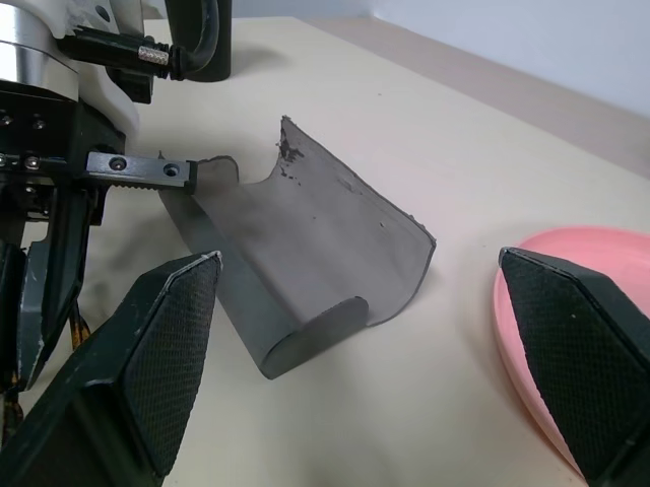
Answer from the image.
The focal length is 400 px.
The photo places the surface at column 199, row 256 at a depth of 9.2 centimeters.
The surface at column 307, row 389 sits 18.7 centimeters from the camera.
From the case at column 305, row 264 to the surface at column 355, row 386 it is 8.5 centimeters.
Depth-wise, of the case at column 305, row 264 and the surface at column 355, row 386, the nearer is the surface at column 355, row 386.
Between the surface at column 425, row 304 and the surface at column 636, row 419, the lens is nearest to the surface at column 636, row 419.
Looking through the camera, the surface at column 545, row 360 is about 8.0 centimeters away.
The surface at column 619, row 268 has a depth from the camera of 27.0 centimeters.
